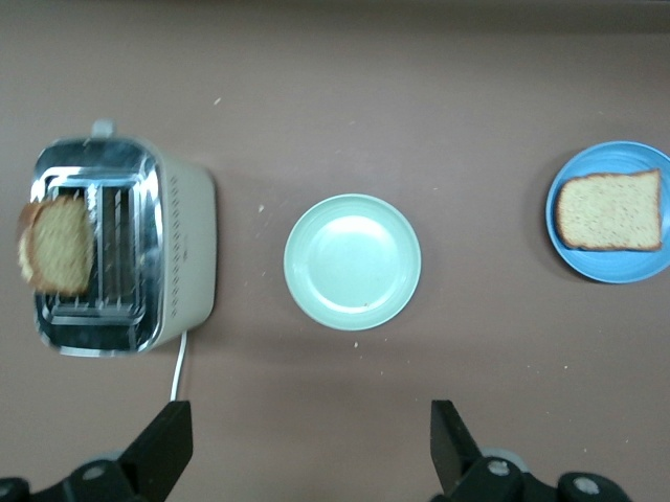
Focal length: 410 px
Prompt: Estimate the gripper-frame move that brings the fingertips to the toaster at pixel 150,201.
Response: left 19.8 centimeters / up 9.7 centimeters / forward 29.0 centimeters

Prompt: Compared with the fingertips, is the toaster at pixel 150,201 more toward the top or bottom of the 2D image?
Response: top

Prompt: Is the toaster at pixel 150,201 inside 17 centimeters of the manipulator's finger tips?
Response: no

